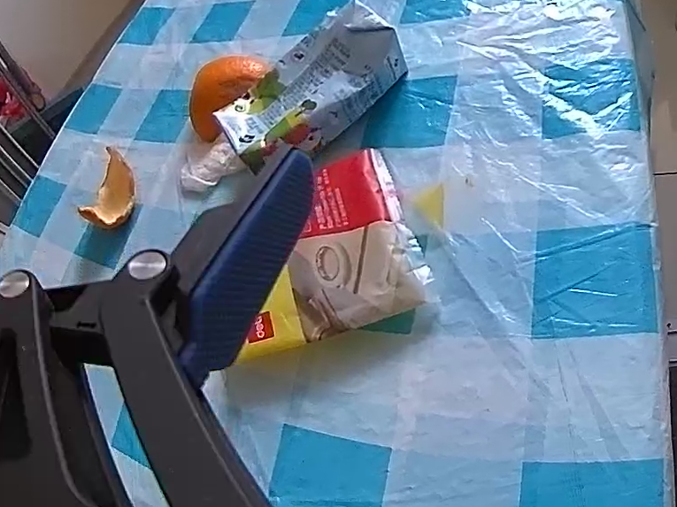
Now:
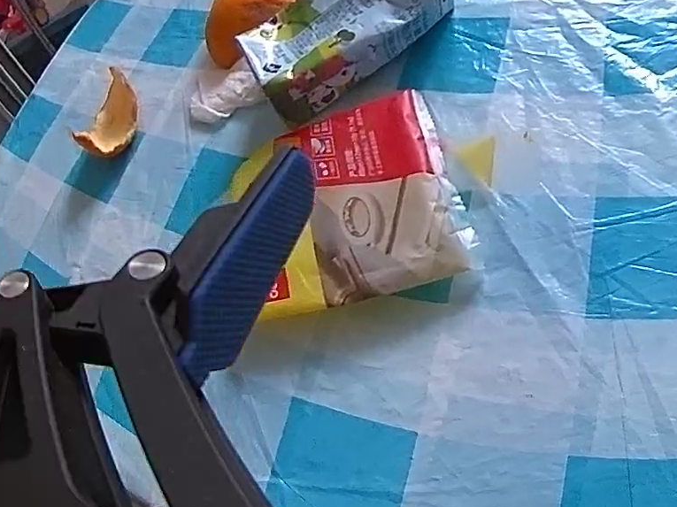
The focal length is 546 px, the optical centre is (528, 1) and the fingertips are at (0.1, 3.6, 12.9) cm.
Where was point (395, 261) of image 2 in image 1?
[361, 299]
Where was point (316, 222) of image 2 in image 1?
[293, 268]
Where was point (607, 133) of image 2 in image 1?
[546, 172]
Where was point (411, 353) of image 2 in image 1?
[382, 378]
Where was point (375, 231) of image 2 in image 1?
[343, 274]
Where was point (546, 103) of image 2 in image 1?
[491, 151]
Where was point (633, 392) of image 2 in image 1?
[577, 402]
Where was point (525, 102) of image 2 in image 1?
[472, 151]
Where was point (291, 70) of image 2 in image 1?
[263, 139]
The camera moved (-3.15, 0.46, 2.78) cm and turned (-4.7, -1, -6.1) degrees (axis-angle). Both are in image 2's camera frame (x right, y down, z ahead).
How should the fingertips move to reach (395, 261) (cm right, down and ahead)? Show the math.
Match in image 1: (361, 299)
Lens distortion: too large to triangulate
Depth by eye ≈ 19.8 cm
Right of the camera ≈ -5.4 cm
Down from the camera ≈ 10.5 cm
Offset = (right, down, depth) - fingertips = (-5.4, 10.5, 19.8) - (0.1, 3.6, 12.9) = (-5.5, 6.9, 6.9) cm
Would closing now pinch that exact spot? no
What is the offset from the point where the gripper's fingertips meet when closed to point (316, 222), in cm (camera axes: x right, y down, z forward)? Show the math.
Match in image 1: (293, 268)
Lens distortion: too large to triangulate
Depth by eye ≈ 21.0 cm
Right of the camera ≈ -9.2 cm
Down from the camera ≈ 9.6 cm
Offset = (right, down, depth) - fingertips = (-9.2, 9.6, 21.0) - (0.1, 3.6, 12.9) = (-9.3, 6.0, 8.1) cm
Would closing now pinch that exact spot? no
